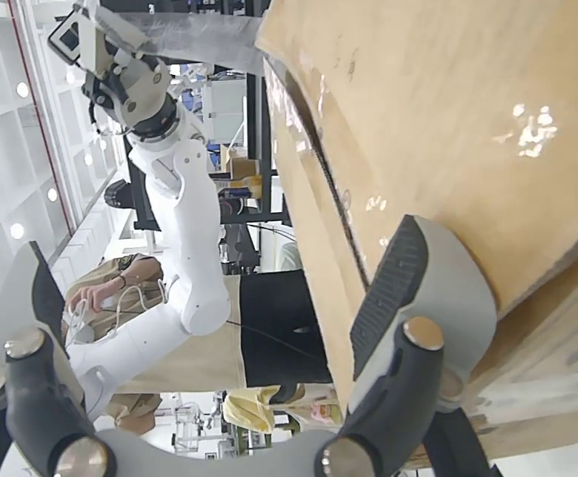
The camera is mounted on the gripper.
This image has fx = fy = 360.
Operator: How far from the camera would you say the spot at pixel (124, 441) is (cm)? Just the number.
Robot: 6
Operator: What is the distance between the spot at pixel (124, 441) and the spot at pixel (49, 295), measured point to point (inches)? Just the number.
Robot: 2
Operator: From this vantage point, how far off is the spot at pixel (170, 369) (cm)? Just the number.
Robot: 87
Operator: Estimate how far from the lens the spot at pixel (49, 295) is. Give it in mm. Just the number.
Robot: 96
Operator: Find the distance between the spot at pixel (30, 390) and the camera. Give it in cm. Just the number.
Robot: 7
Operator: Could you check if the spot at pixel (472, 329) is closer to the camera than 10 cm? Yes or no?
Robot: Yes.
